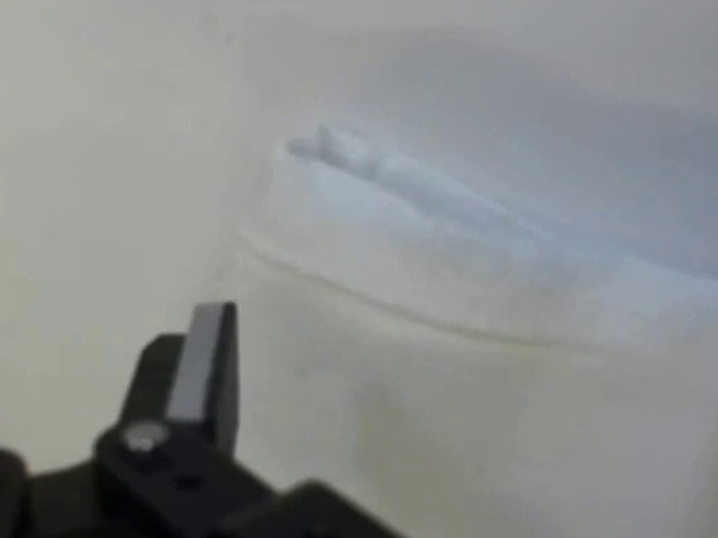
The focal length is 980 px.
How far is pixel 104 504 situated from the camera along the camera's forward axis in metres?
0.111

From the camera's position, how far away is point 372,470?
0.728 feet

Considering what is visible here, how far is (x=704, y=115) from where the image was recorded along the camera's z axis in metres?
0.177

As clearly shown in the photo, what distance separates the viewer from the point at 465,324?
199mm

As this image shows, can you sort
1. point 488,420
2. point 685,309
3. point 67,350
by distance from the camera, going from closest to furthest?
point 685,309, point 488,420, point 67,350

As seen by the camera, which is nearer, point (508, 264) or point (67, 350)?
point (508, 264)

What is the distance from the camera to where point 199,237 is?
0.694ft

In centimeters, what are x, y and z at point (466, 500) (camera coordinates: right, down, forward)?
(2.3, 5.0, 21.7)

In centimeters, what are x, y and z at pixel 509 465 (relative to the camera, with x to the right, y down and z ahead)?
(3.2, 4.1, 21.0)

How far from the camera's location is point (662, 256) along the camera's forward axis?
0.634ft

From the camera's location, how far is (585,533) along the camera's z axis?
0.211 meters

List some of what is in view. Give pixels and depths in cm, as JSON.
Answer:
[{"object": "towel", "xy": [477, 426], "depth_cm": 20.8}]

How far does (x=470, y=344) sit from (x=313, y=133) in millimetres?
53

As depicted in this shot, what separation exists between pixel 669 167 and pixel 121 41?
0.109 metres

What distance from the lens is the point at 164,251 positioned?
0.216 m

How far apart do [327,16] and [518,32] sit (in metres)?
0.036

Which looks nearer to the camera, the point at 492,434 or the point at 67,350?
the point at 492,434

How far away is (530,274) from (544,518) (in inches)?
2.21
